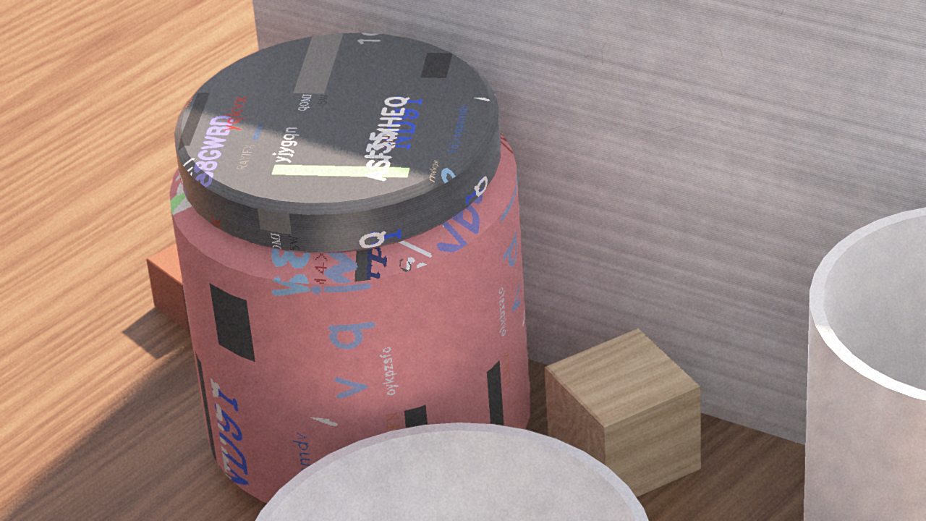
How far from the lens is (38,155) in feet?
2.641

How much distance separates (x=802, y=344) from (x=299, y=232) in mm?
141

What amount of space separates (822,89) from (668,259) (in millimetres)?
77

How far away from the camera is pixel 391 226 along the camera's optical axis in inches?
23.54

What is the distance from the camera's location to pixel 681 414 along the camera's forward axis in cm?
64.7

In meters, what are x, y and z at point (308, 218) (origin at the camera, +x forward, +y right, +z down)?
(0.594, -0.037, -0.010)

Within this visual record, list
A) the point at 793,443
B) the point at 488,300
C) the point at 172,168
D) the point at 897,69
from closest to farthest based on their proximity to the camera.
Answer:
the point at 897,69 < the point at 488,300 < the point at 793,443 < the point at 172,168

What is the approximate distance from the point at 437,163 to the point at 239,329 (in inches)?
2.60

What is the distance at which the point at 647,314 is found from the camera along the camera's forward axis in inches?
26.43

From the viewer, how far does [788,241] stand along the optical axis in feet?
2.072

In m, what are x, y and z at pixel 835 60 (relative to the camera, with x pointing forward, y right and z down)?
(0.593, 0.089, -0.048)

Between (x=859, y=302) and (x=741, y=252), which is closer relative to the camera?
(x=859, y=302)

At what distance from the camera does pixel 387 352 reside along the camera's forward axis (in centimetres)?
61.5

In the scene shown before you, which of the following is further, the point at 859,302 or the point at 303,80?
the point at 303,80

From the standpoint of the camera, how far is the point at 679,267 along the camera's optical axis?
656 mm

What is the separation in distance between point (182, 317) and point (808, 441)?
217mm

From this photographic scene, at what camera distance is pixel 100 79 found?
0.840 metres

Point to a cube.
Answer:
(627, 410)
